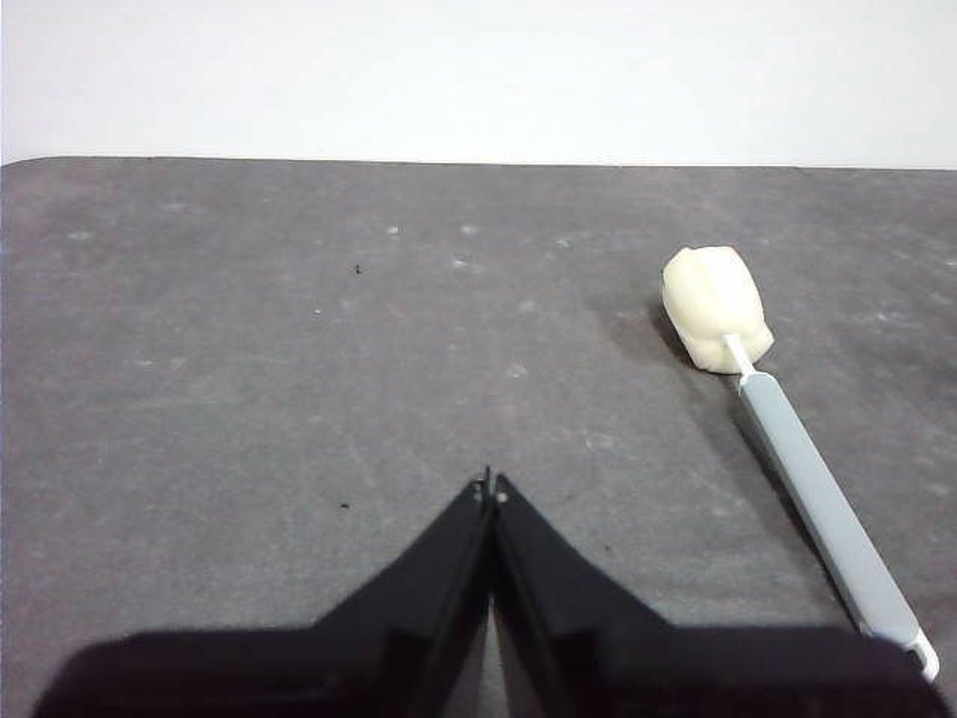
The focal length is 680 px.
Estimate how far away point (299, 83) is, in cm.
67.5
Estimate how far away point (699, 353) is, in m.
0.404
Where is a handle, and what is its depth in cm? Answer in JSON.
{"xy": [878, 606], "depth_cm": 25.1}
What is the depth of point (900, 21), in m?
0.735
